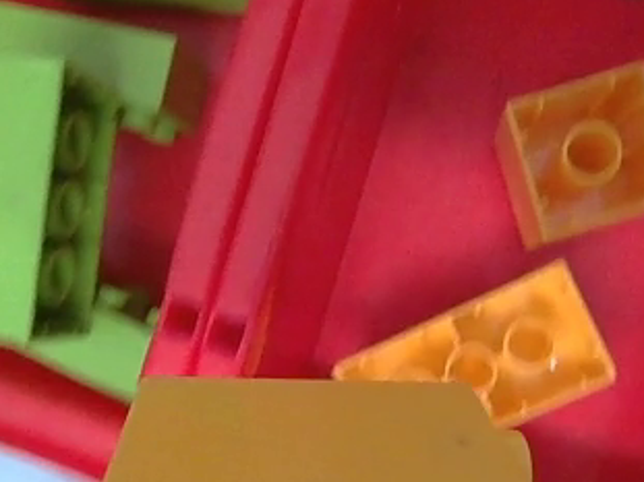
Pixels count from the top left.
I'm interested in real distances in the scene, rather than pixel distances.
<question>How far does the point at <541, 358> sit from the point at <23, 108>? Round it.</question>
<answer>0.14 m.</answer>
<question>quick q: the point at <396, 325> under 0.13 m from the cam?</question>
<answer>No.</answer>
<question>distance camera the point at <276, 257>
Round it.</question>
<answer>0.16 m.</answer>
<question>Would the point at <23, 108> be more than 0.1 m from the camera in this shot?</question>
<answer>Yes.</answer>
